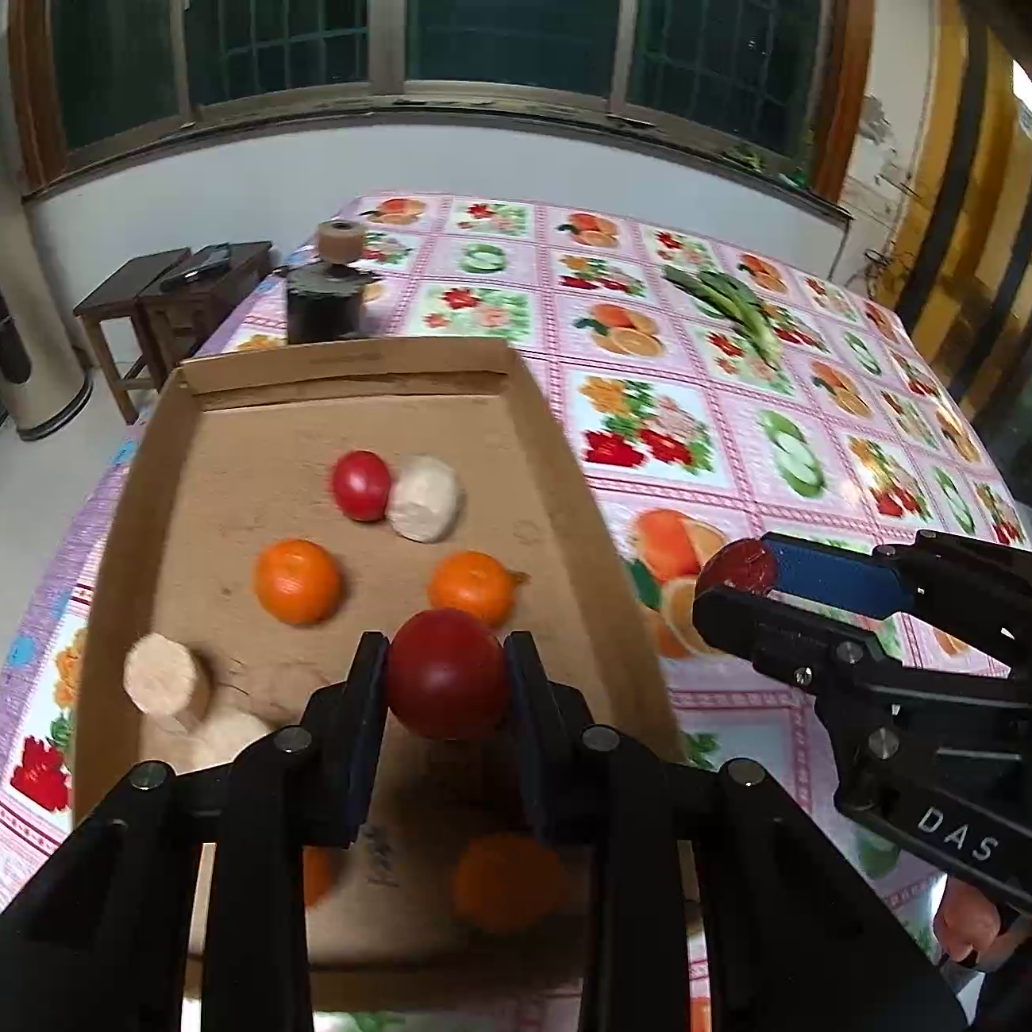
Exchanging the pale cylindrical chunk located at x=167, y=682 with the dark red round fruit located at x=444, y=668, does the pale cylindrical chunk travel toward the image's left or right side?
right

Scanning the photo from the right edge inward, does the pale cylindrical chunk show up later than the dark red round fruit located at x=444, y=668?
yes

